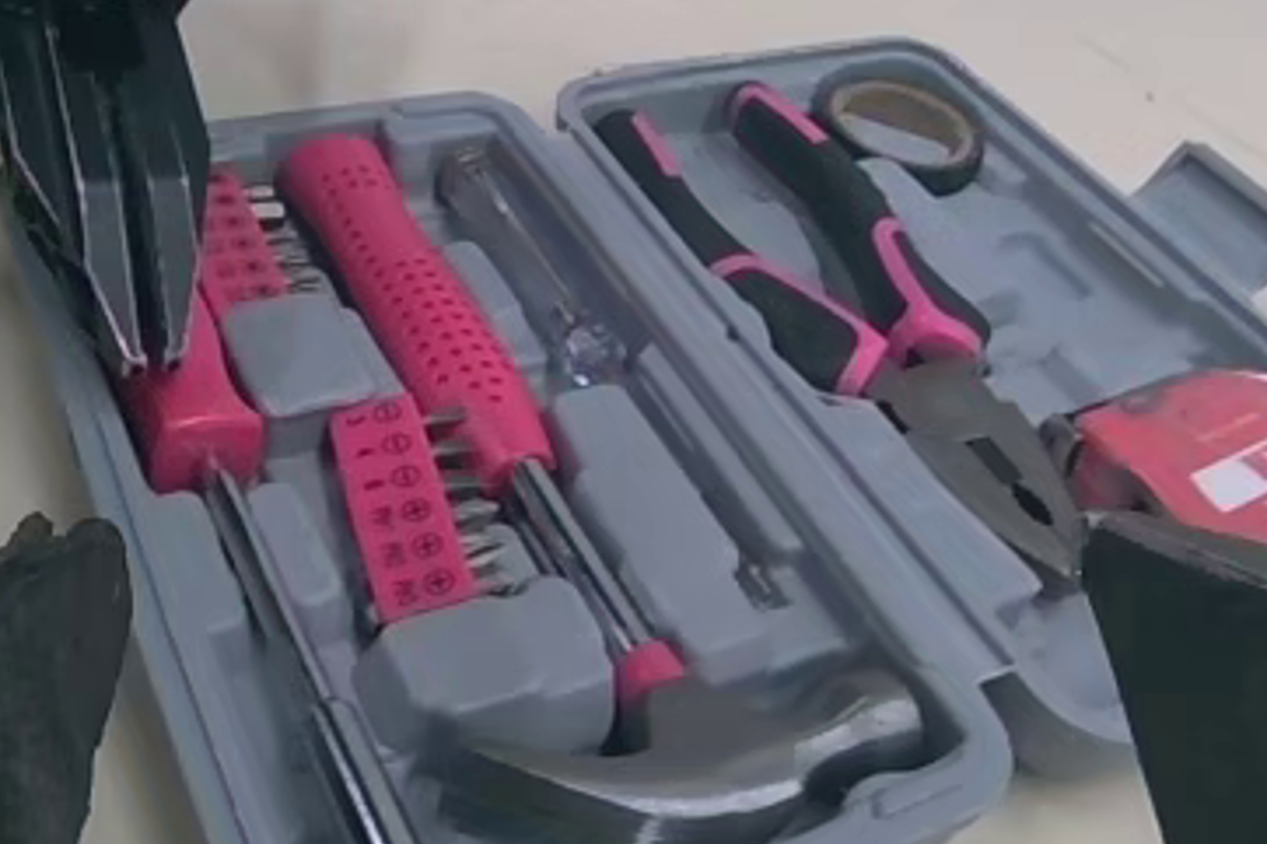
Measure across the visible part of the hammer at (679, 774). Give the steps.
Physical size ≈ 7.1 cm
Edges: (497, 826), (919, 708)
Size in the image = √((919 - 497)² + (826 - 708)²) = 438 px
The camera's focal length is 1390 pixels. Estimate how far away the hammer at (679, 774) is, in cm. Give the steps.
Distance from the camera = focal length · physical size / size in the image = 1390 · 7.1 / 438 = 22.5 cm
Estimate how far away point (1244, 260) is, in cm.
32.5
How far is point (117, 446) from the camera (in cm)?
23.4
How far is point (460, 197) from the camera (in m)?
0.309
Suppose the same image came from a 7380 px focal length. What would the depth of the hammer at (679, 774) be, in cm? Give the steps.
Distance from the camera = focal length · physical size / size in the image = 7380 · 7.1 / 438 = 119.6 cm
